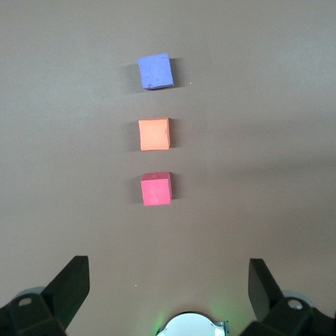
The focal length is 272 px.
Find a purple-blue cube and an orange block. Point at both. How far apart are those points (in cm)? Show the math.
Purple-blue cube: pixel (156, 71), depth ~ 53.5 cm
Orange block: pixel (155, 134), depth ~ 56.3 cm
Gap in the image plane ~ 12.0 cm
Depth gap = 56.3 - 53.5 = 2.8 cm
Straight-line distance = sqrt(gap in the image plane**2 + depth gap**2) = sqrt(12.0**2 + 2.8**2) = 12.3 cm
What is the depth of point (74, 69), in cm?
58.8
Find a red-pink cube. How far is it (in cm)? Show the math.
Pixel: (156, 189)
Edge pixels: (155, 172), (157, 205)
Apparent size = sqrt((157 - 155)**2 + (205 - 172)**2) = 33 px
Actual size ~ 7.6 cm
Distance from the camera = focal length * actual size / apparent size = 272 * 7.6 / 33 = 62.6 cm
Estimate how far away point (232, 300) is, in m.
0.732
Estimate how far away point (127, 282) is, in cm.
71.7
